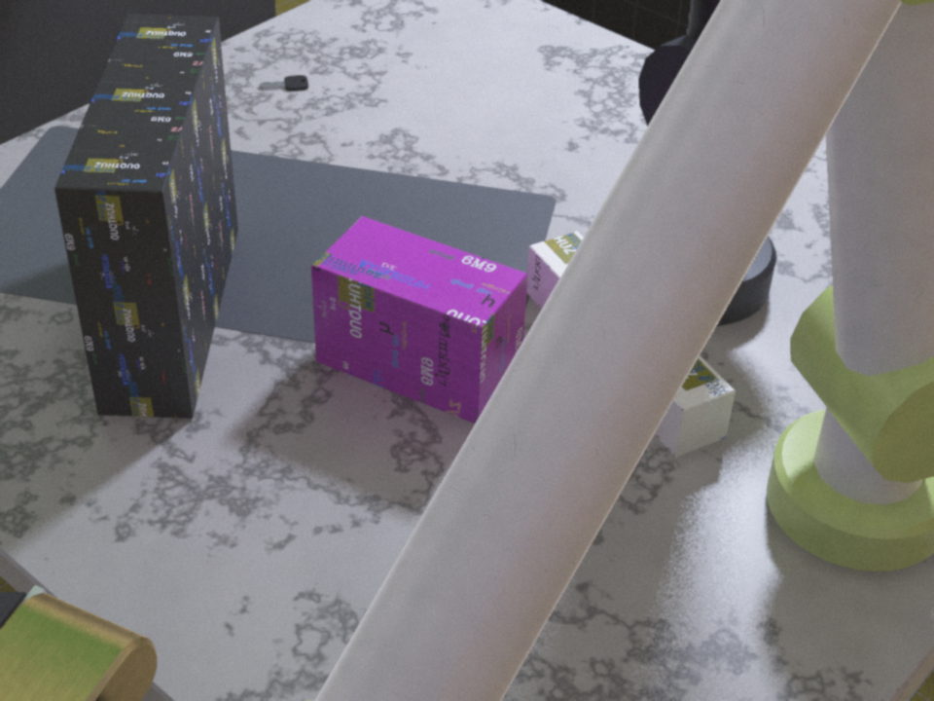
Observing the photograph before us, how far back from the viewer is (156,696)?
29.53 inches

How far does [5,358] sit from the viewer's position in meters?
0.932

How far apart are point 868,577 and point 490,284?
0.276 meters

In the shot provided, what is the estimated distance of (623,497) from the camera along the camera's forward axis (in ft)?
2.808

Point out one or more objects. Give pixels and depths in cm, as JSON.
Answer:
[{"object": "key", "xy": [288, 84], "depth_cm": 119.1}]

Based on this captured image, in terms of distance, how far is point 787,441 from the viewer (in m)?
0.845

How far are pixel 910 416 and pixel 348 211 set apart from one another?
470 millimetres

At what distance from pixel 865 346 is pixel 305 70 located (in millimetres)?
630

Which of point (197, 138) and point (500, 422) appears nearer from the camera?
point (500, 422)

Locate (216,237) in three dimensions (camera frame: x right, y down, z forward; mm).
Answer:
(-165, -74, 953)

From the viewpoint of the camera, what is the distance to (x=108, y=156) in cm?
80.7

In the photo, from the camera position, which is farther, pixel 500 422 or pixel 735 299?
pixel 735 299

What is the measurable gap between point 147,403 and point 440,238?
26.1cm

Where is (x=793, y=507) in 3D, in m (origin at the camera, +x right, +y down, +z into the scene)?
(0.184, 0.089, 0.817)

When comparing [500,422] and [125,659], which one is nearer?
[500,422]

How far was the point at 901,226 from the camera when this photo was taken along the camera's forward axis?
2.197ft

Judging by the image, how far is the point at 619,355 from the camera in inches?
20.95

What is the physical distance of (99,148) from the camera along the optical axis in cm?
81.2
